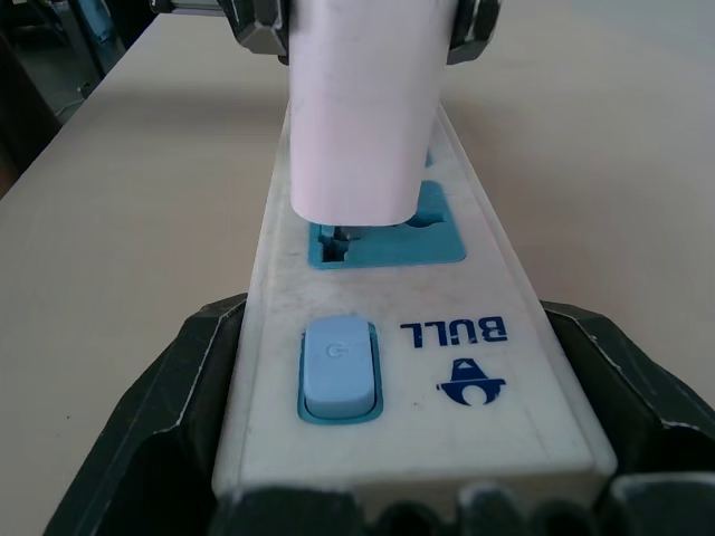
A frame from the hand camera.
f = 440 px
Q1. Could you work out the distance between the charger at (358, 111) and the power strip at (469, 369) (centimetres)? Roughly is fine. Leave out the unit.
A1. 5

Q2. What is the Euclidean distance between the blue socket at (442, 238) and the spot at pixel (478, 195) (centimetres)? Roughly is fine. Leave out the unit.
A2. 2

Q3. Could you check if the blue socket at (442, 238) is closer to the camera than 20 cm?
A3. Yes

Q4. How much distance lies between the spot at pixel (317, 39) and the spot at pixel (207, 335), point to point (centimetres)? Roughly is fine. Leave out the unit.
A4. 5

Q5. If you measured from the camera, would the spot at pixel (478, 195) or the power strip at (469, 369) be closer?
A5. power strip at (469, 369)

Q6. Report the depth value at the charger at (358, 111). Answer in centimetres. Roughly is fine. Leave out the unit.
A6. 7

